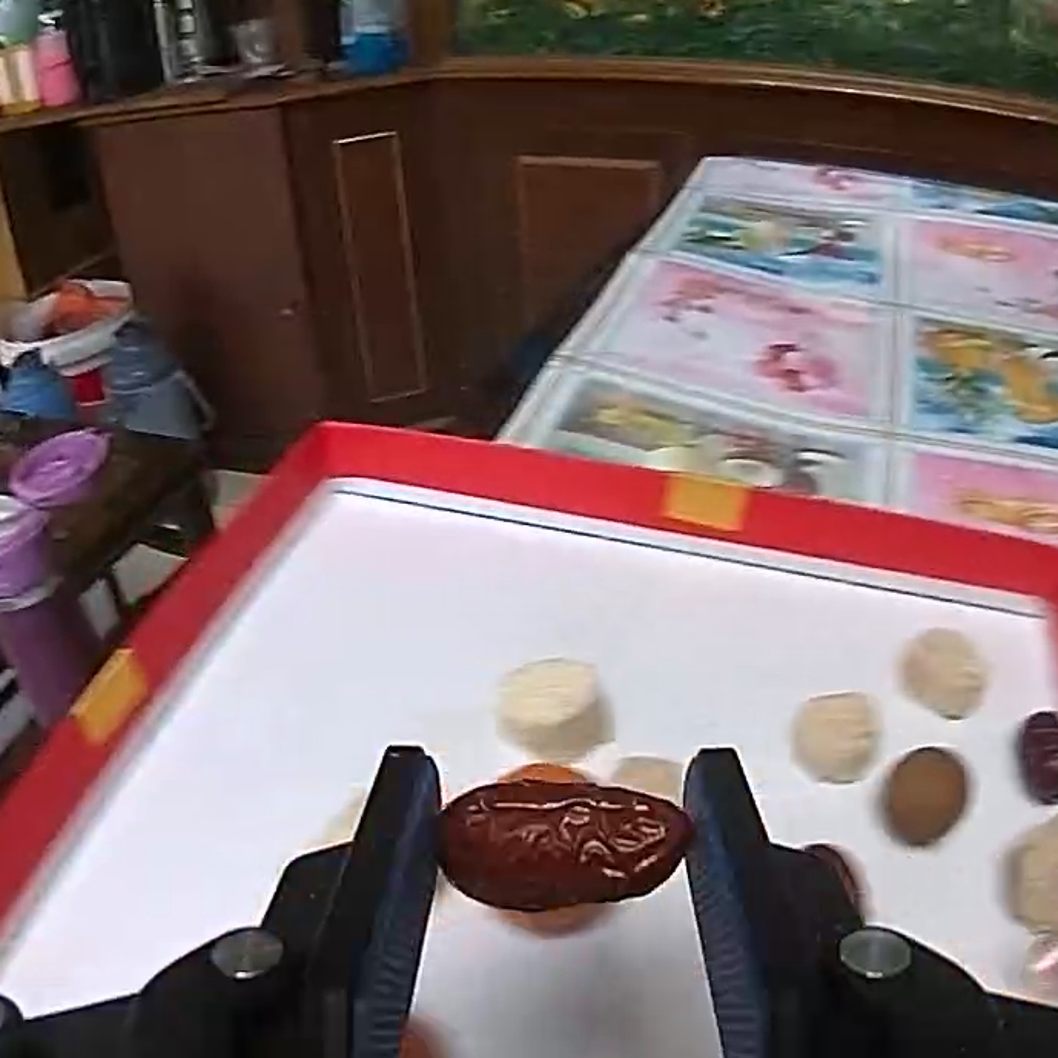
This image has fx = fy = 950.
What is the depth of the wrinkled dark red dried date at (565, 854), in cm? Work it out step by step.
True size ≈ 1.4 cm
Opposite edges: (565, 783), (565, 905)
Apparent size = 905 − 783 = 122 px
Distance = focal length × true size ÷ apparent size = 950 × 1.4 ÷ 122 = 10.9 cm
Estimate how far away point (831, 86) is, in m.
1.153
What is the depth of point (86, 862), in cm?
20.1
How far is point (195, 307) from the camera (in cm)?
153.0
